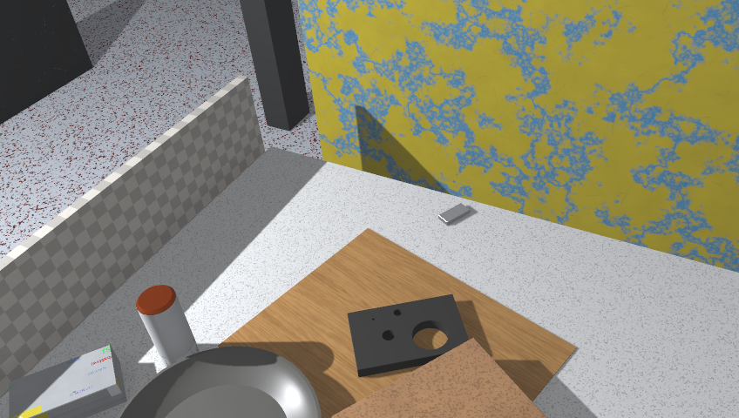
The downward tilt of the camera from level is 40°.
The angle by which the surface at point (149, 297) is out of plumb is 90°.
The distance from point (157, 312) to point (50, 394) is 190 millimeters.
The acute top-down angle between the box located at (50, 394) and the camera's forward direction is 70°.
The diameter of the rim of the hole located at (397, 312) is 12 millimeters.
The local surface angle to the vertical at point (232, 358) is 51°.
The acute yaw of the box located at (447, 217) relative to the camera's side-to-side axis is 34°.
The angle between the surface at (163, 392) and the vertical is 58°.
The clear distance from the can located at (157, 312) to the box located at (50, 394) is 59 millimeters.
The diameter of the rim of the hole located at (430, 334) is 52 millimeters.
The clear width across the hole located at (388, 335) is 18 millimeters.
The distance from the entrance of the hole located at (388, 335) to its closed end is 15 millimeters.
